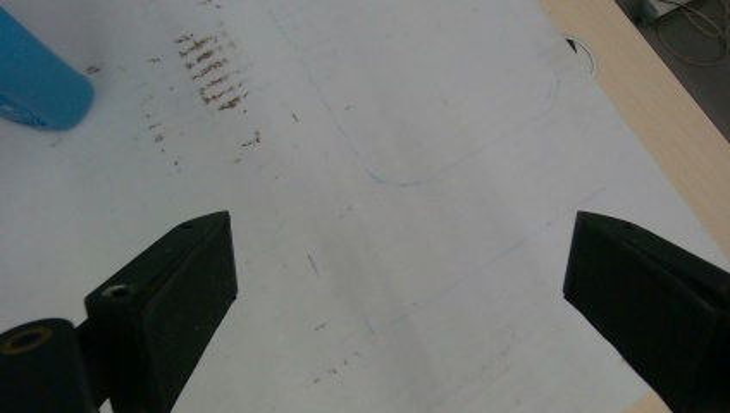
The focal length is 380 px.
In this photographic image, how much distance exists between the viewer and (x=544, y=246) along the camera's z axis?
0.26 metres

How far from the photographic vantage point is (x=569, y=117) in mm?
291

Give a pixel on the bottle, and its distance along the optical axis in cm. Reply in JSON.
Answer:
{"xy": [35, 85], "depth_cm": 21.8}

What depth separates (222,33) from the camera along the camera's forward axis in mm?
285

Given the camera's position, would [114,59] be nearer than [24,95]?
No

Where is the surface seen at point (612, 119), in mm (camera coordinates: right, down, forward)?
(196, -68, 294)

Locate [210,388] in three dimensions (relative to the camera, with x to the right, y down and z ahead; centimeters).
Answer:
(-9.3, 11.1, 22.6)

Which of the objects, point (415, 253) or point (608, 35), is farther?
point (608, 35)

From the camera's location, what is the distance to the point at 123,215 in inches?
9.70

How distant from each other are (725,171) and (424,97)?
26.1 centimetres

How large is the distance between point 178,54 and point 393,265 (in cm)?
22.2

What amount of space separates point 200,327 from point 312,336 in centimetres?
17.0

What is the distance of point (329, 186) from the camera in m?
0.26

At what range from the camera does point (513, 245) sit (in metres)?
0.26

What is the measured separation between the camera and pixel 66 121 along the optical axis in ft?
0.82

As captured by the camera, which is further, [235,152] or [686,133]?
[686,133]

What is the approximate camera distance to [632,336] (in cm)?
7.6

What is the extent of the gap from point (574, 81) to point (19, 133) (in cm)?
41.0
